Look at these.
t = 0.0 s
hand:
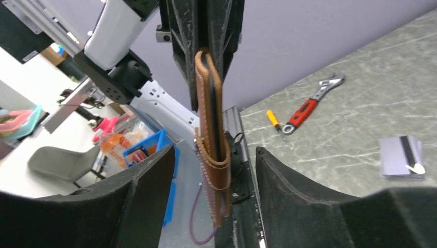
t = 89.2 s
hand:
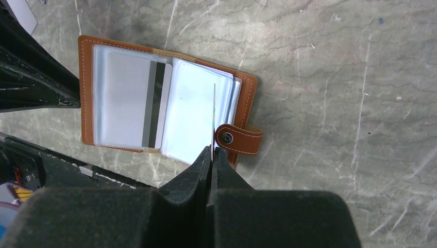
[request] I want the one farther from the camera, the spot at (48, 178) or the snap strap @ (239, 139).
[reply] The spot at (48, 178)
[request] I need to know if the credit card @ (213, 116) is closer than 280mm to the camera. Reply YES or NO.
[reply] YES
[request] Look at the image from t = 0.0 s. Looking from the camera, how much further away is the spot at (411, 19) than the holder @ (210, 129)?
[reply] 592mm
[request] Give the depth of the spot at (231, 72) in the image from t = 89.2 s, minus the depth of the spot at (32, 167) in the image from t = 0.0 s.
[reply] -2029mm
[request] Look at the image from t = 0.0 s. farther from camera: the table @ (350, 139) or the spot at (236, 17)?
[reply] The table @ (350, 139)
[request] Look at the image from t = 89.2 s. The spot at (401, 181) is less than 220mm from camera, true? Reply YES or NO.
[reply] YES
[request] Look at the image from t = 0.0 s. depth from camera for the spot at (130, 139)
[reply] 1025mm
